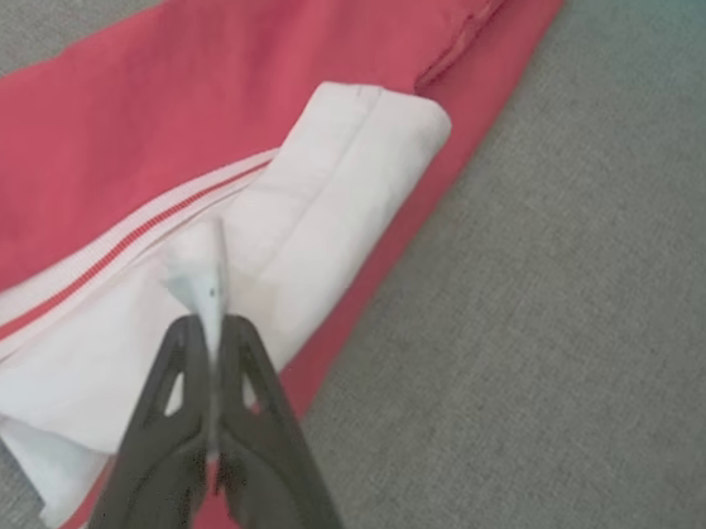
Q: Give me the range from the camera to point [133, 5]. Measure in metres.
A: about 0.24 metres
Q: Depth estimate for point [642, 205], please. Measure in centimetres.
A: about 28 centimetres
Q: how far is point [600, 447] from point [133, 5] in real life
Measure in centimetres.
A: about 24 centimetres
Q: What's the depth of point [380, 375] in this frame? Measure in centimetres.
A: about 20 centimetres
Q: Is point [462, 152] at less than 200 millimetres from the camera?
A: no
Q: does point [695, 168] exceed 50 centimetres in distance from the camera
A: no
